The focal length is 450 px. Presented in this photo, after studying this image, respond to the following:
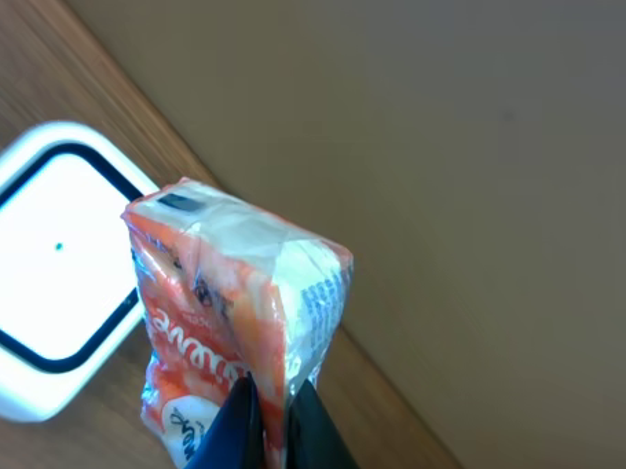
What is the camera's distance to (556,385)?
1.124 ft

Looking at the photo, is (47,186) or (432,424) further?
(432,424)

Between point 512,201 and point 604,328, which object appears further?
point 604,328

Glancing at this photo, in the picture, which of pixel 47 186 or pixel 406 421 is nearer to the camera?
pixel 47 186

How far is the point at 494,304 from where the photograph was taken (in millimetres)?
309

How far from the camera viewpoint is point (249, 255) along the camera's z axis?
0.289 feet

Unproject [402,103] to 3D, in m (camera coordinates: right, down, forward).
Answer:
(0.045, -0.067, 0.233)

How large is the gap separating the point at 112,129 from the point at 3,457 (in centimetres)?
20.0

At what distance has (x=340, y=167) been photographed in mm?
282

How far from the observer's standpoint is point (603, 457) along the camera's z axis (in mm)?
382

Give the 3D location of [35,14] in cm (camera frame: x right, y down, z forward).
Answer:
(-17.2, -13.7, 26.1)

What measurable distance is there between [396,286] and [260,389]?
269mm

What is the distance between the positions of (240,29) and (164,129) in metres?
0.106

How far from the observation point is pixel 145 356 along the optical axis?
27.9 centimetres

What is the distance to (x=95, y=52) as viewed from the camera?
28.4cm

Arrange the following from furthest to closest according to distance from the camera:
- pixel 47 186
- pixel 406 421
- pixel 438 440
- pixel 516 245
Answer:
pixel 438 440, pixel 406 421, pixel 516 245, pixel 47 186

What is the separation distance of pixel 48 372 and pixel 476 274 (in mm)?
249

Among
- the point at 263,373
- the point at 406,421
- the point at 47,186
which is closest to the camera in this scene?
the point at 263,373

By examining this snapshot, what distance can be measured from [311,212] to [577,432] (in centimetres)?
27.8

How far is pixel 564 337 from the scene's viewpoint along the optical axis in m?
0.303

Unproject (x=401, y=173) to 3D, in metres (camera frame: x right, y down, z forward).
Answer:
(0.051, -0.035, 0.265)

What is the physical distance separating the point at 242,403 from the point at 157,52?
263 millimetres

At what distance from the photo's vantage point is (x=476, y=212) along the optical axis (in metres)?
0.262
